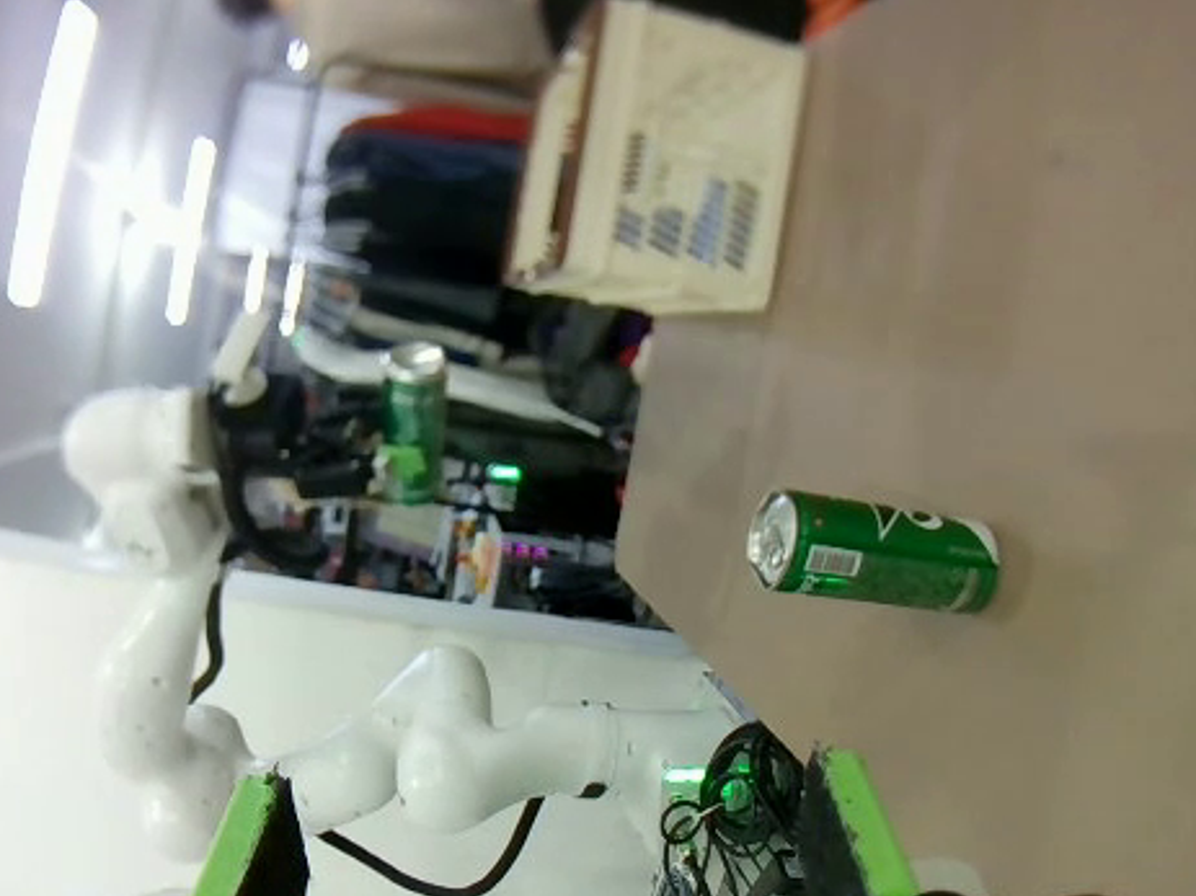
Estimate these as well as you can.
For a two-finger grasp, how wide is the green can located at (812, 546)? 0.049 m
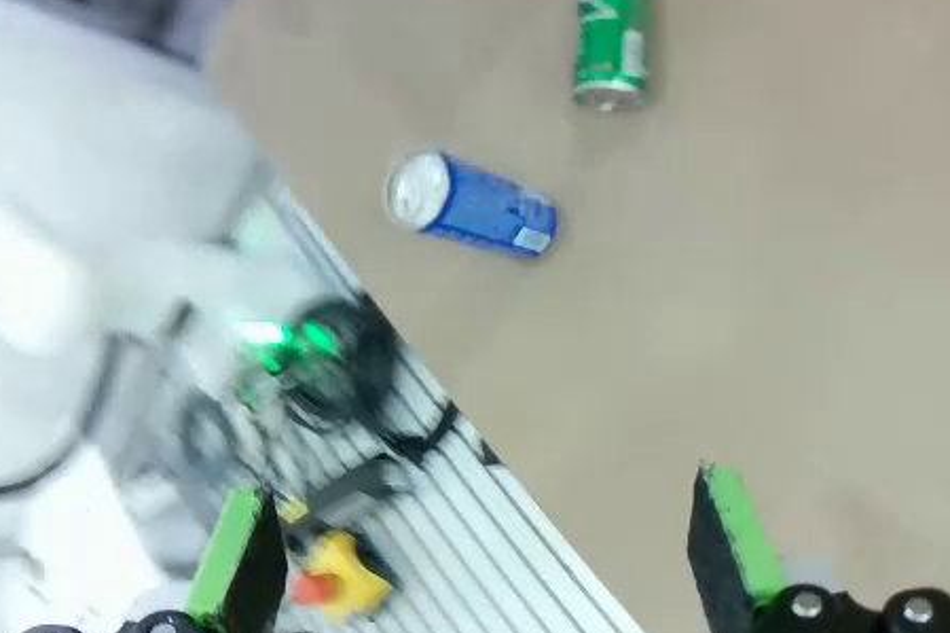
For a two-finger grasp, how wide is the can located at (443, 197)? 0.046 m
